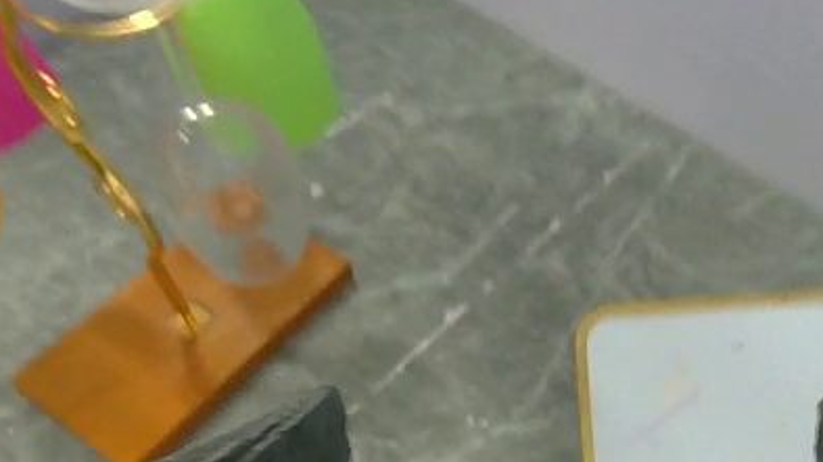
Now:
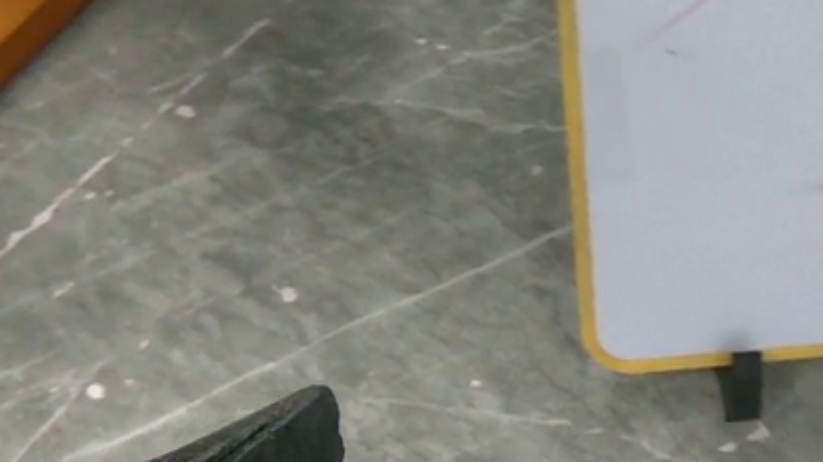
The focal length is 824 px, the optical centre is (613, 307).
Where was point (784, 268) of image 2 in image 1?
out of view
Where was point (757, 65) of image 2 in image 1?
[710, 448]
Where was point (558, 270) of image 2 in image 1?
out of view
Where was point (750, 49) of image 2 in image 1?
[705, 438]
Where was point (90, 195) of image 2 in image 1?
out of view
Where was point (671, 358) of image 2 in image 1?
out of view
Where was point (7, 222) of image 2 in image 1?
out of view
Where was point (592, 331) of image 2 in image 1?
out of view
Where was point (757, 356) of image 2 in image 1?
out of view
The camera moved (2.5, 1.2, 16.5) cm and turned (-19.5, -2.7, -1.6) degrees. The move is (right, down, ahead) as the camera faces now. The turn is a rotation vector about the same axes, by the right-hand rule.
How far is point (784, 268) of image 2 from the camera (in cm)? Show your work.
In image 1: out of view, so can't triangulate
Estimated depth ≈ 34.3 cm
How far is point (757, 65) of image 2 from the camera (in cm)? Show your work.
In image 1: (710, 448)
Lens distortion: small
With the camera's turn undone = (710, 448) rotated by (19.5, 2.7, 1.6) degrees = (750, 168)
Parallax in y = 168 − 65 = 103 px
Pixels from centre = 168 − 307 = -139 px
Depth = (focal length × move down − pixels from centre × move ahead) ÷ parallax = (824 × 1.2 − (-139) × 16.5) ÷ 103 = (988.8 − (-2293.5)) ÷ 103 = 3282.3 ÷ 103 = 31.9 cm
